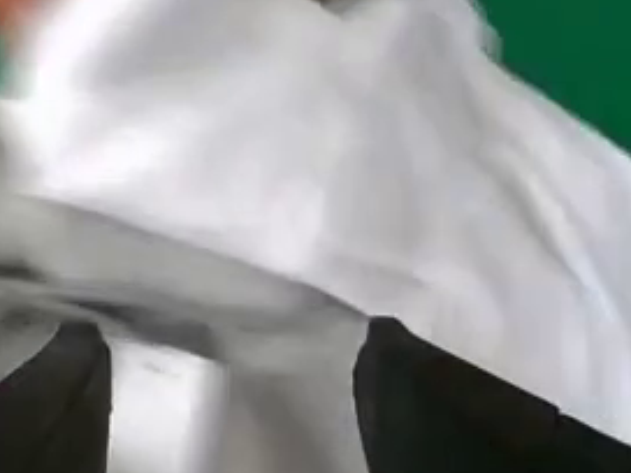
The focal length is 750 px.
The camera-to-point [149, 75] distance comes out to 9 inches.
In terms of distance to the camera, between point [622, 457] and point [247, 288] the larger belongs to point [247, 288].
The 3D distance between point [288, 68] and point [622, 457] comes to 7 inches.
